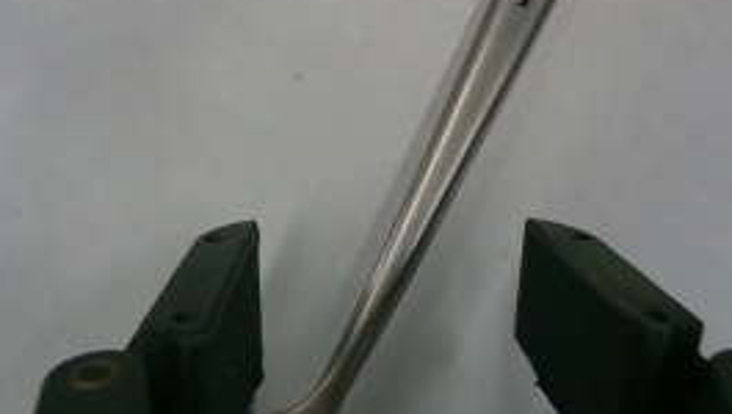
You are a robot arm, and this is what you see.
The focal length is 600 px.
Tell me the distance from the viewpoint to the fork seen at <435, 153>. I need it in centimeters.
approximately 12.7 centimeters
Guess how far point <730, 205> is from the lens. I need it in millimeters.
approximately 131 millimeters
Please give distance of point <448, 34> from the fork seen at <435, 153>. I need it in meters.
approximately 0.026 meters
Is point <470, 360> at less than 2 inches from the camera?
no
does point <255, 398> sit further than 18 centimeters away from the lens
no
